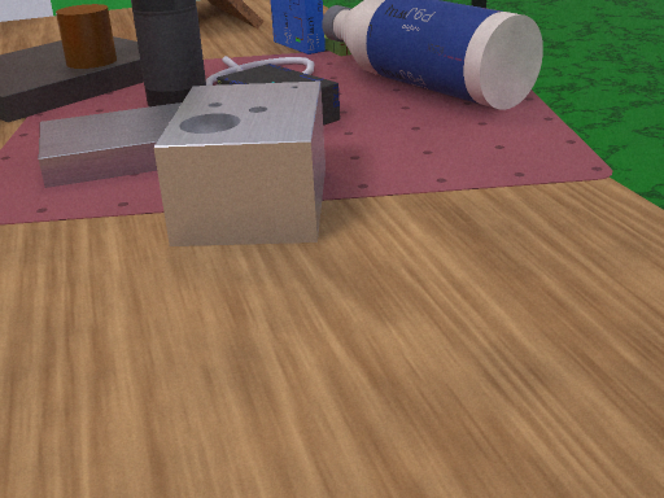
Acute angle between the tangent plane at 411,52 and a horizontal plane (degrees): 86°
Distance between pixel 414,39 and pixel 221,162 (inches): 10.2 inches
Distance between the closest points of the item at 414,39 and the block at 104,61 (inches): 5.1 inches
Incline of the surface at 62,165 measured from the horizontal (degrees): 90°
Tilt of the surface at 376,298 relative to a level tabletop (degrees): 0°
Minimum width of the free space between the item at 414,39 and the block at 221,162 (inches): 5.2 inches
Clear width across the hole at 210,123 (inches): 1.3 inches
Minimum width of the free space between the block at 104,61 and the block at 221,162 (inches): 8.0 inches
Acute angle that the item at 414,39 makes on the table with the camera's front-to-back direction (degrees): 36°
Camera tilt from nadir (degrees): 62°
